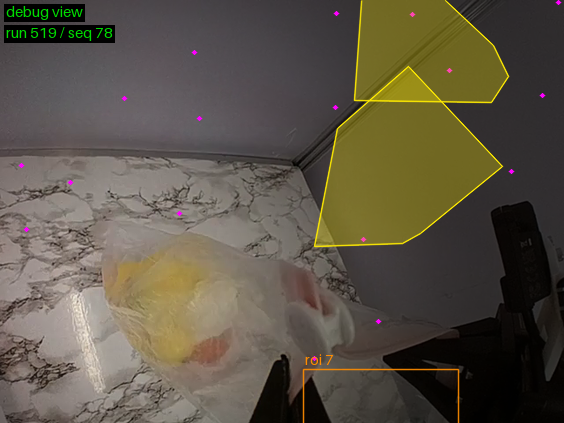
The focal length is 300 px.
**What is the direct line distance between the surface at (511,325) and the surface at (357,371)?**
About 451 mm, straight-line.

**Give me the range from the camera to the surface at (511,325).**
Maybe 140 mm.

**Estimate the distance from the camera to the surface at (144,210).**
It's roughly 434 mm from the lens.

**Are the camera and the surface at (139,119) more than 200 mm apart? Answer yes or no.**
yes

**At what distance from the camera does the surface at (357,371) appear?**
About 524 mm.

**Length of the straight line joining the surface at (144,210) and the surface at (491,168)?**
I'd say 611 mm.

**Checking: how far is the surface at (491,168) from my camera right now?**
The surface at (491,168) sits about 459 mm away.

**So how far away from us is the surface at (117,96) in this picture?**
It's 374 mm away.

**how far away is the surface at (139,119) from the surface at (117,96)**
approx 67 mm

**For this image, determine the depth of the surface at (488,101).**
It's 448 mm away.

